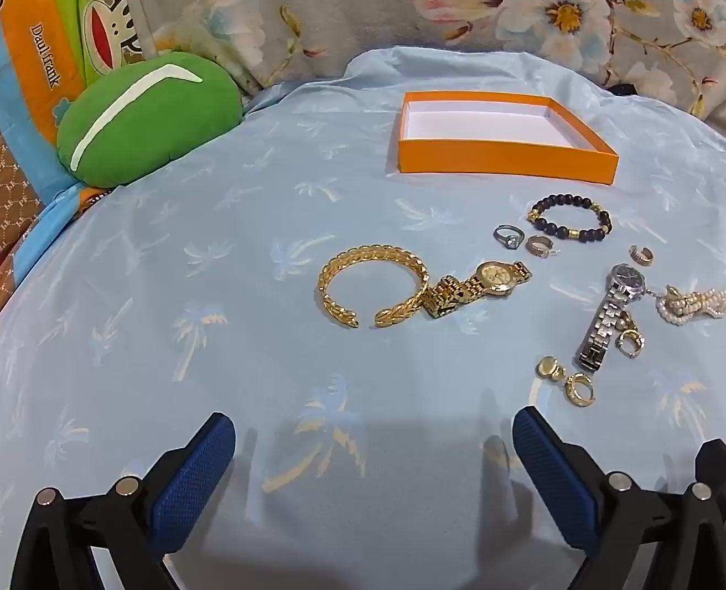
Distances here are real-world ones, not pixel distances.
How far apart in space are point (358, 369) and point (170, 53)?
2.445 ft

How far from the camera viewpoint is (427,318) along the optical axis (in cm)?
16.5

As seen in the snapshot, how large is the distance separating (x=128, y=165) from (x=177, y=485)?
554 mm

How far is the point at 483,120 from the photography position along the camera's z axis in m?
0.369

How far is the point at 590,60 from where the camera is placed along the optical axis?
404 mm

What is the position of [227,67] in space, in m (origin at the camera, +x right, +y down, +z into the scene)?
(-0.270, -0.456, 0.527)

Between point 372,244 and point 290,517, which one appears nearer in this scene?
point 290,517

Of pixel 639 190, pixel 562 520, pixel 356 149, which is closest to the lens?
pixel 562 520

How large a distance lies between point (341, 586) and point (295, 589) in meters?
0.017

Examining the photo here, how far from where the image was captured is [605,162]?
23.2 centimetres

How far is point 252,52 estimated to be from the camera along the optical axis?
500mm

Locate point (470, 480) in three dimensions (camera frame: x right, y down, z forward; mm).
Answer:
(39, 67, 107)

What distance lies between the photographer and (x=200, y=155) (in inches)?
16.85

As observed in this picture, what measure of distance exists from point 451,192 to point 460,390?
16.9 centimetres

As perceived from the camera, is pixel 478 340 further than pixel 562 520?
Yes

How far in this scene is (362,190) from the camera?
268 mm

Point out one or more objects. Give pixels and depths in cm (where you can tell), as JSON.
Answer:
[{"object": "gold watch", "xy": [476, 285], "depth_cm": 17.1}, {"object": "green cushion", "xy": [150, 114], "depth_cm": 42.3}, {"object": "black bead bracelet", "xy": [570, 219]}, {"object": "gold cuff bangle", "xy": [374, 292]}, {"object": "silver watch", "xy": [609, 316], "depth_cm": 13.8}, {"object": "pearl bracelet", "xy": [698, 302]}]

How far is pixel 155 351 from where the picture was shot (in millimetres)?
173
